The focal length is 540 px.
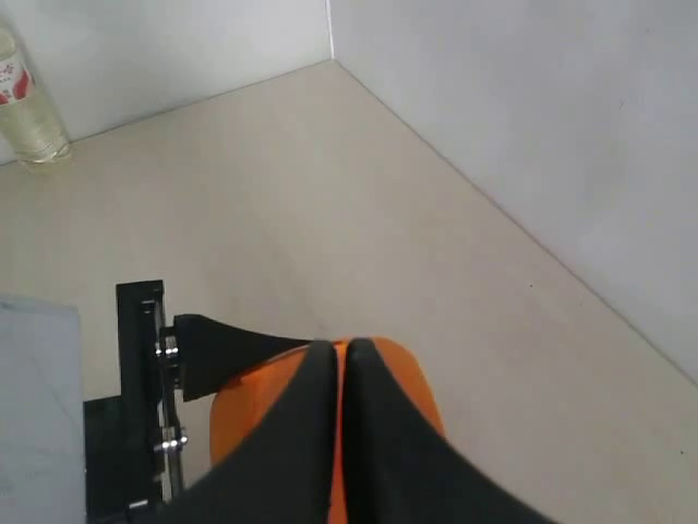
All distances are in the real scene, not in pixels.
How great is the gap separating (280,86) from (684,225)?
50.7cm

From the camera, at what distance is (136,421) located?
0.195m

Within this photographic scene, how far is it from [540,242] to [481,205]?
0.220ft

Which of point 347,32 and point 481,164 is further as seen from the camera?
point 347,32

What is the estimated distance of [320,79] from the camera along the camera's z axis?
2.351 ft

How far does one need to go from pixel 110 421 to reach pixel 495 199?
42.2cm

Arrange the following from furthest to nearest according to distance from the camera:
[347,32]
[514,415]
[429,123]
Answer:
[347,32] > [429,123] > [514,415]

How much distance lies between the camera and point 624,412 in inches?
14.87

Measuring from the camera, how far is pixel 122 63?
24.99 inches

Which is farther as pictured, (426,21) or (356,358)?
(426,21)

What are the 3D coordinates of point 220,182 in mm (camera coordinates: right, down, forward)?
(-138, -61, 587)

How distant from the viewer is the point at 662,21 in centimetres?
31.2

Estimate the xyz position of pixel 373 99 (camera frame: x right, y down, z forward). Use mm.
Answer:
(33, -174, 671)

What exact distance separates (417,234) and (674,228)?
0.690 ft

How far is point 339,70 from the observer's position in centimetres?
72.8

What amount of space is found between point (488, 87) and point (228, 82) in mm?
370

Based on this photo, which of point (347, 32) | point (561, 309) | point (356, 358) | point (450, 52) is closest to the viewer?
point (356, 358)

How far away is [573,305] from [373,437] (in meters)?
0.404

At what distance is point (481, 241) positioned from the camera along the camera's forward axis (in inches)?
19.47

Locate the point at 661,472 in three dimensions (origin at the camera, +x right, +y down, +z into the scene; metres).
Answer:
(0.203, 0.150, 0.350)

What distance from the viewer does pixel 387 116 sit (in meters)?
0.644

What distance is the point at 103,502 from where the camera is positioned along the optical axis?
178mm
